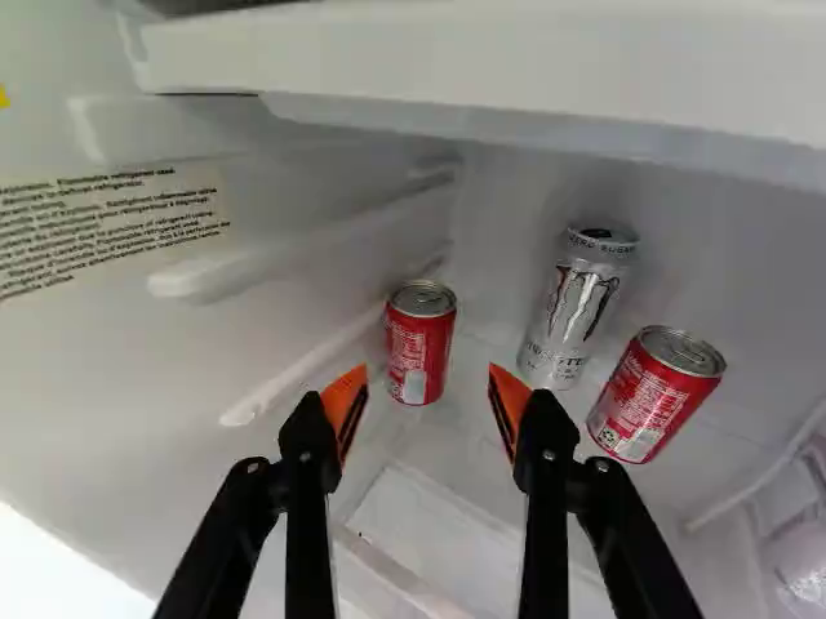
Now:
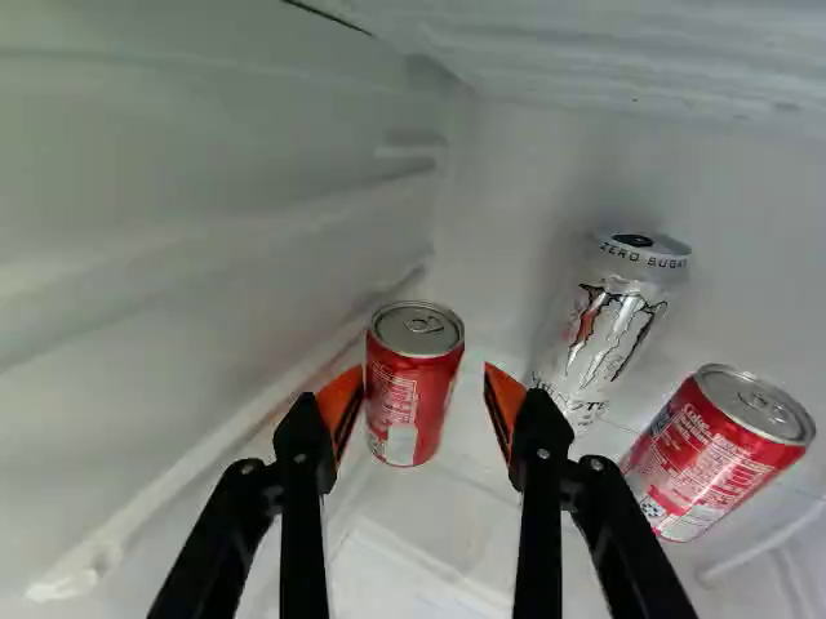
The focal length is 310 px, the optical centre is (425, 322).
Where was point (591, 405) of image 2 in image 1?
[570, 361]
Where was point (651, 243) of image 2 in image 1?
[609, 234]
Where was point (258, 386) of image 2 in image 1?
[333, 328]
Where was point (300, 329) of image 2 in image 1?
[357, 294]
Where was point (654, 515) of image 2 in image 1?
[611, 439]
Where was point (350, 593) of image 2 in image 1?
[383, 511]
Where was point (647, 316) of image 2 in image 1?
[604, 289]
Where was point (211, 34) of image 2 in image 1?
[323, 128]
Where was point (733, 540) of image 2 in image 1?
[711, 493]
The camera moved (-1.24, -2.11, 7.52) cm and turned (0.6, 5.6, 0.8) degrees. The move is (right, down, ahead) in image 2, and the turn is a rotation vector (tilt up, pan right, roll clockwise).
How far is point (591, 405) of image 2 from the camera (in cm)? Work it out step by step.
In image 1: (570, 361)
Lens distortion: small
Without the rotation = (570, 361) rotated by (-0.6, -5.6, -0.8) degrees = (535, 361)
Parallax in x = 535 - 591 = -56 px
Pixels from centre = 535 - 425 = 110 px
Depth = (focal length · move right - pixels from centre · move ahead) / parallax = (310 · (-1.24) - 110 · 7.52) / (-56) = (-384.4 - 827.2) / (-56) = -1211.6 / (-56) = 21.6 cm
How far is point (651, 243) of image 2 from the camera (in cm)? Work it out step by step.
In image 1: (609, 234)
Lens distortion: small
Without the rotation = (609, 234) rotated by (-0.6, -5.6, -0.8) degrees = (569, 240)
Parallax in x = 569 - 651 = -82 px
Pixels from centre = 569 - 425 = 144 px
Depth = (focal length · move right - pixels from centre · move ahead) / parallax = (310 · (-1.24) - 144 · 7.52) / (-82) = (-384.4 - 1082.88) / (-82) = -1467.28 / (-82) = 17.9 cm
